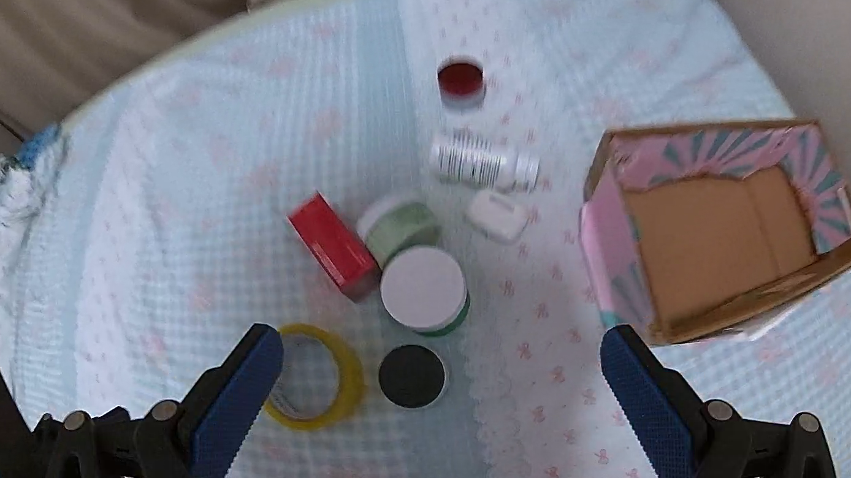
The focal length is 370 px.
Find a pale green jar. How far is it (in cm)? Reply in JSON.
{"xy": [400, 227], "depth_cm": 31.8}
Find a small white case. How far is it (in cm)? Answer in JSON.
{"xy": [496, 216], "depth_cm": 35.5}
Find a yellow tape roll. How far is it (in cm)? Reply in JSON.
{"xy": [315, 378], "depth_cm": 31.7}
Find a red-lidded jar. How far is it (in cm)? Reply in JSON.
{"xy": [461, 86], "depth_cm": 39.9}
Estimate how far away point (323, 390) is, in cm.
31.2
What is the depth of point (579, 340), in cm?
30.5
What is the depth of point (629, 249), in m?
0.253
